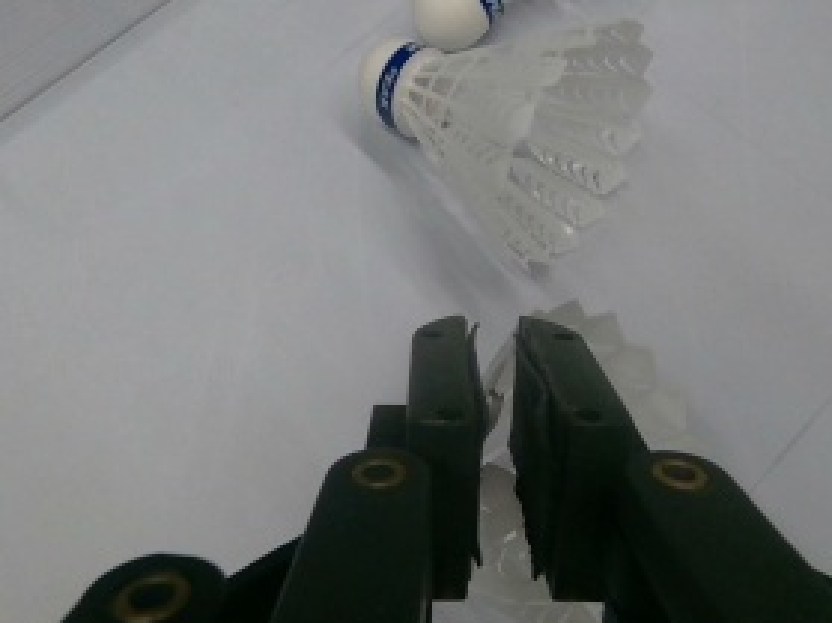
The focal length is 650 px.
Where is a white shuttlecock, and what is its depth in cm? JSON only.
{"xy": [517, 111], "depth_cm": 14.1}
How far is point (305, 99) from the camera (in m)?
0.21
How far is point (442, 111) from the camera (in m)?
0.16
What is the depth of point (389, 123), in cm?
18.9
